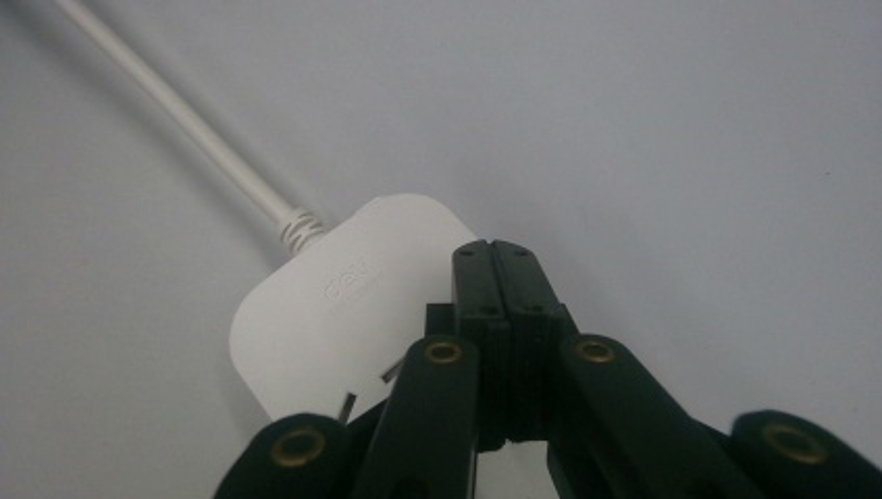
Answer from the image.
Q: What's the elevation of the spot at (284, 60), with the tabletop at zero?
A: It's 0.0 cm up.
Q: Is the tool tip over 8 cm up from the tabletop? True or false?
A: False
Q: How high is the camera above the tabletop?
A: It's 14.4 cm up.
